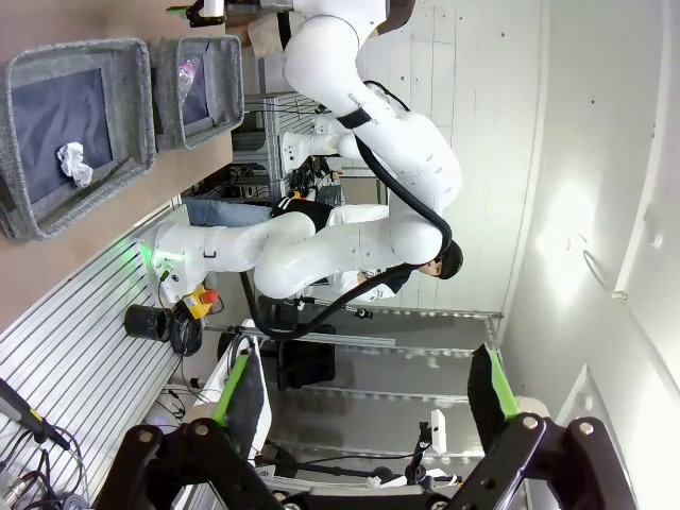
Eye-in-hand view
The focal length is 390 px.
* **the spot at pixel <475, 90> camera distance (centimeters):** 306.9
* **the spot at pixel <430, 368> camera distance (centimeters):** 382.1
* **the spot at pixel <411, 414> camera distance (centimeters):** 338.5
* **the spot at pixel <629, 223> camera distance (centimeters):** 183.7
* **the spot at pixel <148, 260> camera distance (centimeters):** 87.4
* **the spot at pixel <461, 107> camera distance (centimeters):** 316.8
